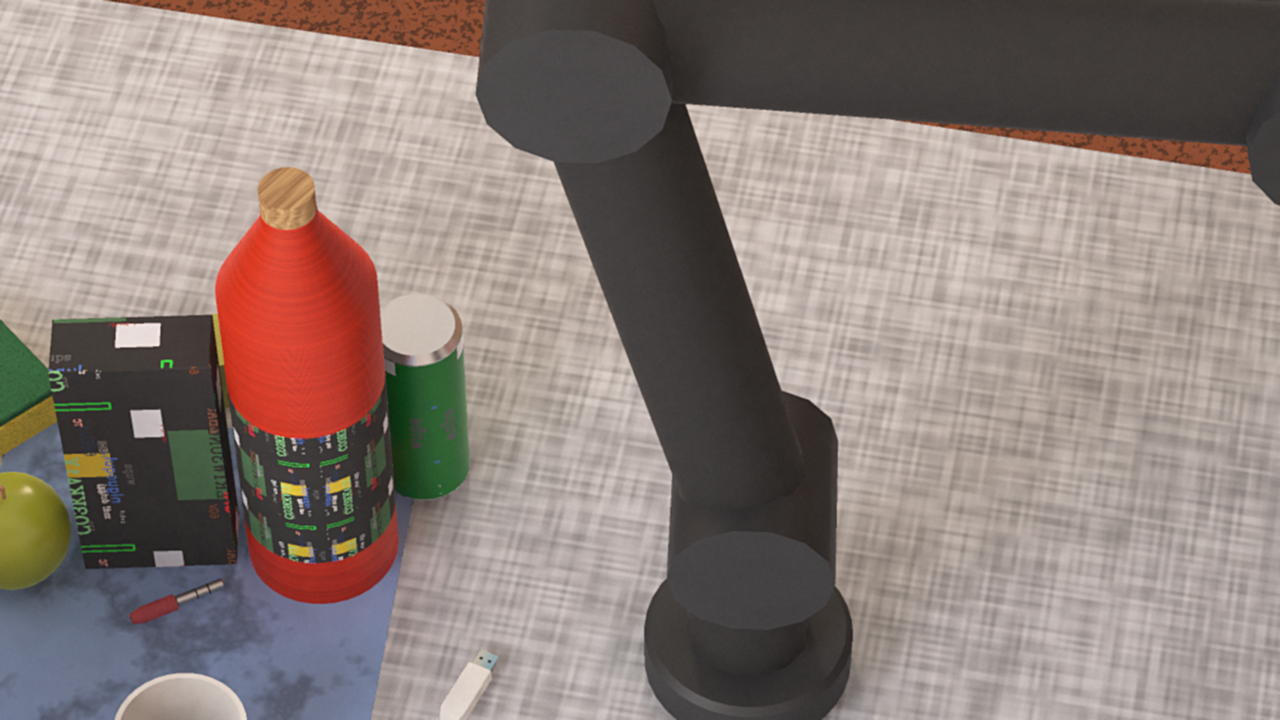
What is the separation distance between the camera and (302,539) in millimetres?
2140

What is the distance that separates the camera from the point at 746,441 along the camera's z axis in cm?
195.8

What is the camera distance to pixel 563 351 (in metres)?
2.310

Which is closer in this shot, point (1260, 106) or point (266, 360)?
point (1260, 106)

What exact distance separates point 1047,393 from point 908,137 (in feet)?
0.736

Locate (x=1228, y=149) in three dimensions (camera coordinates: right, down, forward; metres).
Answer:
(0.504, -0.180, 3.231)

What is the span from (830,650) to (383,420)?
283 millimetres

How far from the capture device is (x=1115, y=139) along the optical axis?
323.9 cm

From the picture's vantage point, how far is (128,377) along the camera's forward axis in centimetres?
206.9

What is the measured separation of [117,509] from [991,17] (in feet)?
2.170

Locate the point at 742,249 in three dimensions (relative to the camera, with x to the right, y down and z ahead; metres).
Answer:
(0.064, -0.069, 2.363)

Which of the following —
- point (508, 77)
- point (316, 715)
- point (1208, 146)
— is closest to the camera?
point (508, 77)

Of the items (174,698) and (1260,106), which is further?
(174,698)

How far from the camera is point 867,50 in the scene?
1.748m

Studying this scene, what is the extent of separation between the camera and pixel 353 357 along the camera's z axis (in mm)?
2034

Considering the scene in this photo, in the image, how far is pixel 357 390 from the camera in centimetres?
205.7

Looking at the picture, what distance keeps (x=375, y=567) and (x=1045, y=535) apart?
1.293 ft
